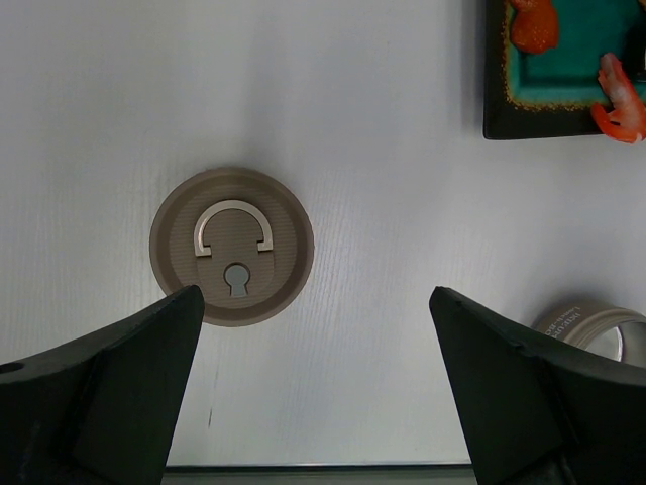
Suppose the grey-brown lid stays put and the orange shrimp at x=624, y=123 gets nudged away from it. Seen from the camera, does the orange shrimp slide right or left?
right
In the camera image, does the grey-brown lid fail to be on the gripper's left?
no
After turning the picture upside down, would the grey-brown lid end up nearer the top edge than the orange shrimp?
yes
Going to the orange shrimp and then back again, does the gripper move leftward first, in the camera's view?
no
